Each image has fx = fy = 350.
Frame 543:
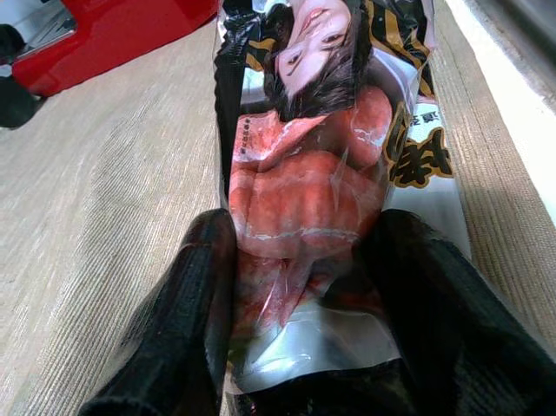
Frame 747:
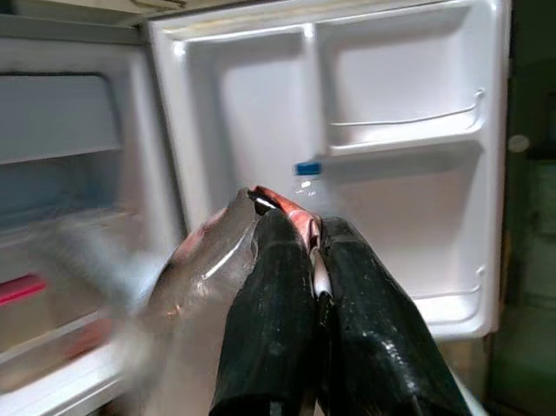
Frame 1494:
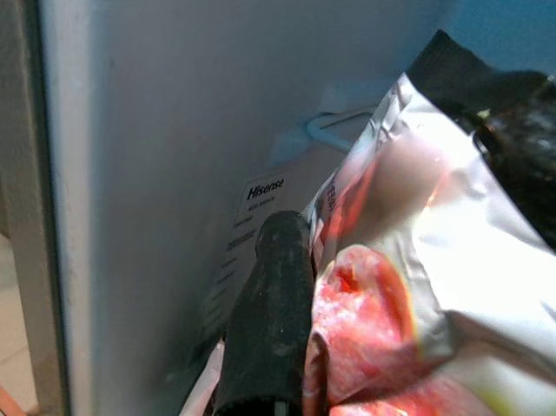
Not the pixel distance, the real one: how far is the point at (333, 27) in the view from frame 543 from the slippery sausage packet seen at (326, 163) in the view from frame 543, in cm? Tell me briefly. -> roughly 4.4 centimeters
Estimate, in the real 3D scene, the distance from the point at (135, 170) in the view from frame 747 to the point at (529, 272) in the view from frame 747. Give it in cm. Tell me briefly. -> Approximately 92.9 centimeters.
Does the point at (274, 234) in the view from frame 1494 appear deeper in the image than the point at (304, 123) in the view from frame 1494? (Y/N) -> N
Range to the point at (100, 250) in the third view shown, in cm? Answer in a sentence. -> The depth is 8.6 centimeters.
